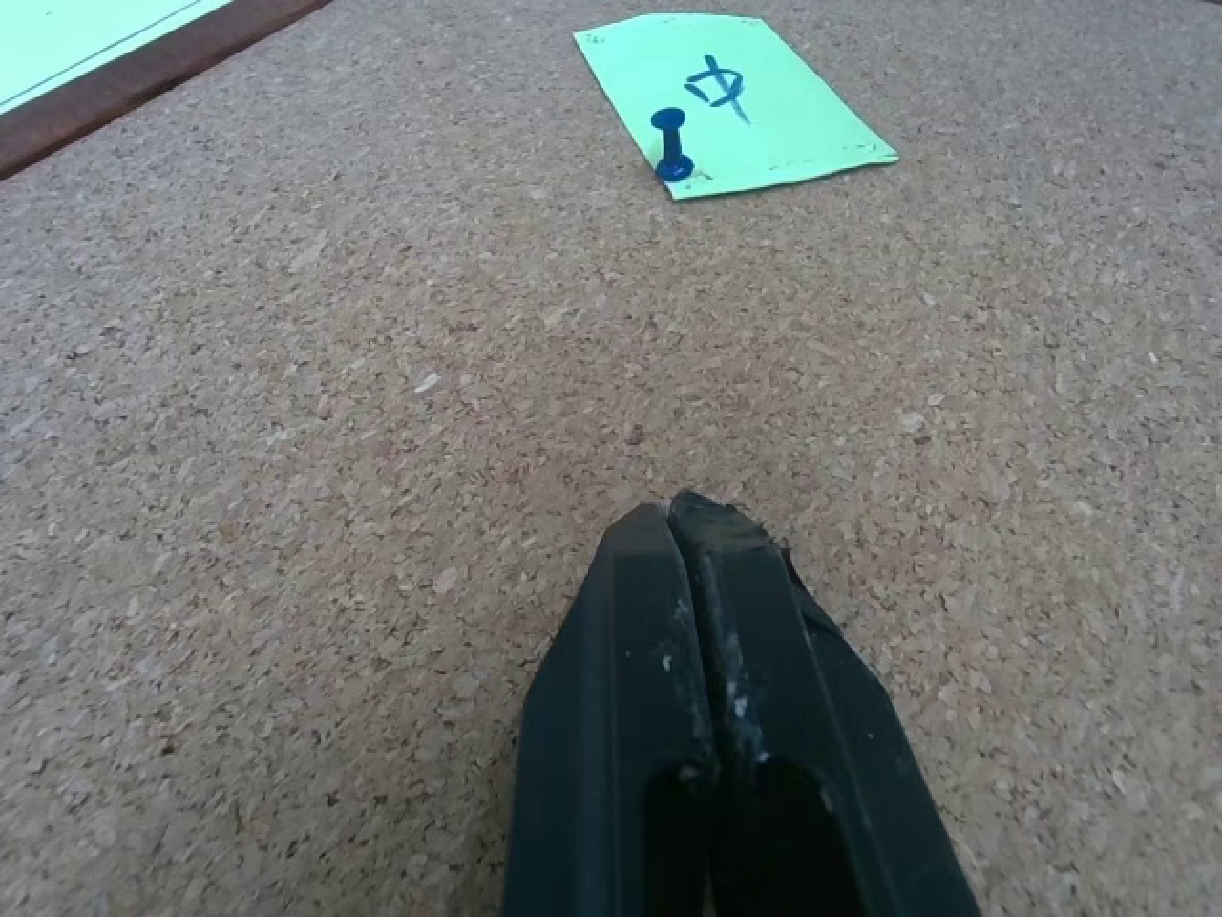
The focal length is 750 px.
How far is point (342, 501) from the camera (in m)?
0.109
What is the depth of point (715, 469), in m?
0.113
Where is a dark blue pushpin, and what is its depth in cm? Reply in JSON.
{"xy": [673, 149], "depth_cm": 15.2}
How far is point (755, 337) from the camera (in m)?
0.129
